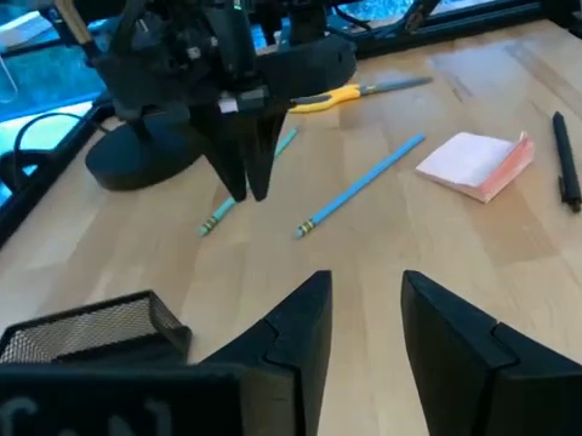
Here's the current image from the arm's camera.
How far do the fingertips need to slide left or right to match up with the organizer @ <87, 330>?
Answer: About 0.195 meters to the left, I think.
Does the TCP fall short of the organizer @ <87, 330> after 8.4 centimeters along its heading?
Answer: Yes
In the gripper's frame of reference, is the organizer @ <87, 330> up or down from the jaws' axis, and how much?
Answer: The gripper should go 0.122 meters down.
